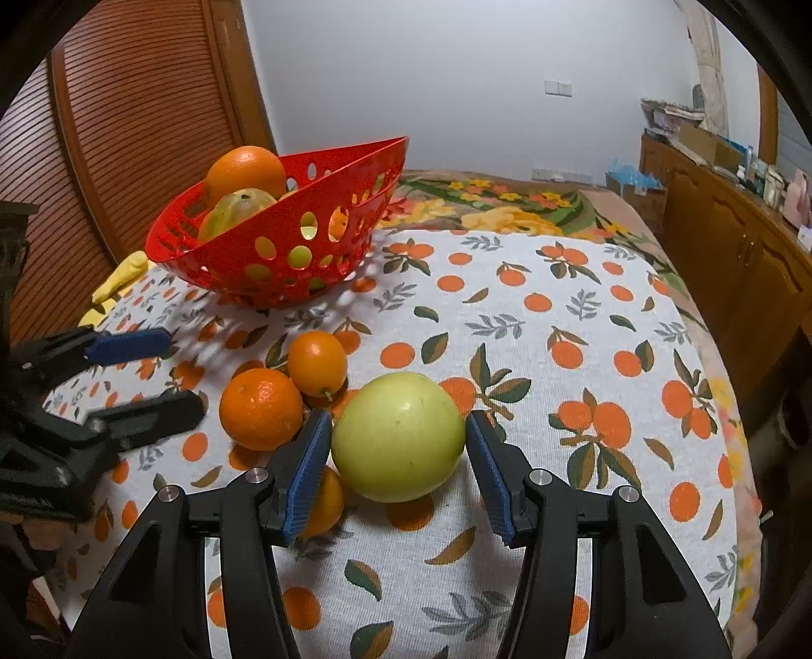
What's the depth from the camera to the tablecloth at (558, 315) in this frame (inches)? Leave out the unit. 7.6
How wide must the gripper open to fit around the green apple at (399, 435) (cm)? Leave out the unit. 5.0
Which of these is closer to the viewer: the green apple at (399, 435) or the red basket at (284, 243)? green apple
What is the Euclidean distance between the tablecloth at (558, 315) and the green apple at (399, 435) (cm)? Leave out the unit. 15.0
